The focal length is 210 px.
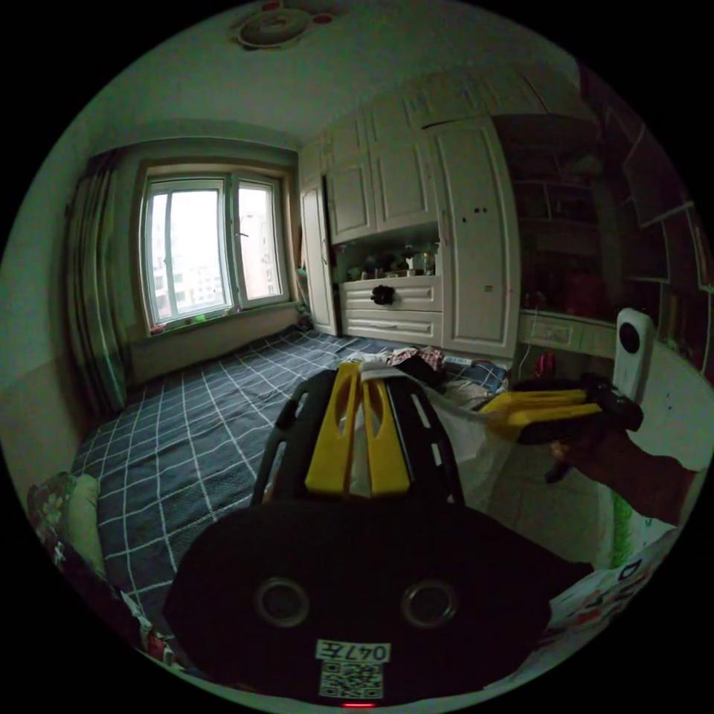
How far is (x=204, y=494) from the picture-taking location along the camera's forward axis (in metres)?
0.633

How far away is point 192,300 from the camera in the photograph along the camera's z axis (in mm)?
1996

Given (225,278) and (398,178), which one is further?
(225,278)

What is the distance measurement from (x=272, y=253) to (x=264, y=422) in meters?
2.508

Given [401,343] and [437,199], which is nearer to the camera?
[437,199]

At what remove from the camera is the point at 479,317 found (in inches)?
65.63

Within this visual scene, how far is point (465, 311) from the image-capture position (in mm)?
1718

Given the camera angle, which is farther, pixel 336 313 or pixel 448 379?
pixel 336 313

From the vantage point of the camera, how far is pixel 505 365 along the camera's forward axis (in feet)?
5.153

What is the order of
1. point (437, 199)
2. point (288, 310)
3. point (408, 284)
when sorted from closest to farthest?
1. point (437, 199)
2. point (408, 284)
3. point (288, 310)

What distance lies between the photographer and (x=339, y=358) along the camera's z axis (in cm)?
199.4

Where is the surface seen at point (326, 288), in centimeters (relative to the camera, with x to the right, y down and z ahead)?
(-41.9, -94.4, 245.1)

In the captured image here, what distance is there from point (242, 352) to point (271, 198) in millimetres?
2228

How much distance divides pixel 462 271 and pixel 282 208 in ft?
8.452

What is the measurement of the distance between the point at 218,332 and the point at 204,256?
1.034 metres

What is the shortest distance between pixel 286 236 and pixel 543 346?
132.36 inches

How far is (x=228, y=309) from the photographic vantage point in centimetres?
222.3

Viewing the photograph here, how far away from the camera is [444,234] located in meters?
1.536

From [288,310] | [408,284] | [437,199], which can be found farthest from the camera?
[288,310]

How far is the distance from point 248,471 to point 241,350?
187.6cm

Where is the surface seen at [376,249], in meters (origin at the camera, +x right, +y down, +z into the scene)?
(0.202, -1.433, 2.351)

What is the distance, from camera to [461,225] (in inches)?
56.21

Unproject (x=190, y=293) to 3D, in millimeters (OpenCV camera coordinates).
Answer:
(-2062, -879, 1954)
